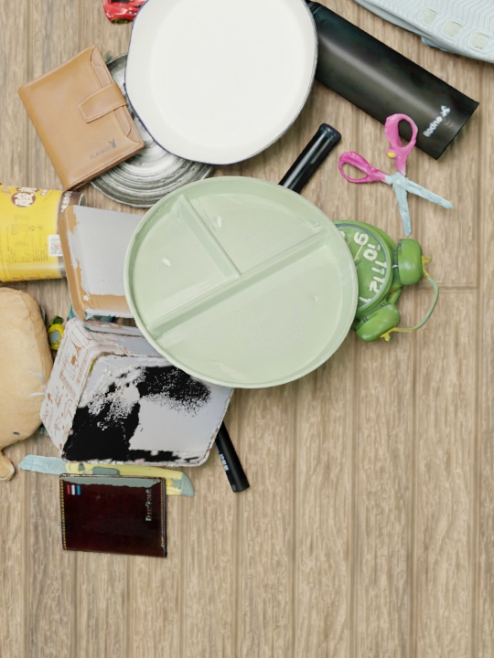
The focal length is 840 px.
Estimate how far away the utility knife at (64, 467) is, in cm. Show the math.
Opposite edges: (23, 457), (192, 486)
Actual span across the line of sight ≈ 19.8 cm
Span in the image = √((192 - 23)² + (486 - 457)²) = 171 px
Distance = focal length × actual span / span in the image = 840 × 19.8 / 171 = 97.3 cm
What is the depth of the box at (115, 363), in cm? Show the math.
Opposite edges: (136, 214), (136, 464)
Actual span across the line of sight ≈ 25.7 cm
Span in the image = 464 - 214 = 250 px
Distance = focal length × actual span / span in the image = 840 × 25.7 / 250 = 86.4 cm
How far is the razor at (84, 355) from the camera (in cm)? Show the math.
Opposite edges: (96, 321), (70, 403)
Actual span across the line of sight ≈ 9.9 cm
Span in the image = √((96 - 70)² + (403 - 321)²) = 86 px
Distance = focal length × actual span / span in the image = 840 × 9.9 / 86 = 96.7 cm
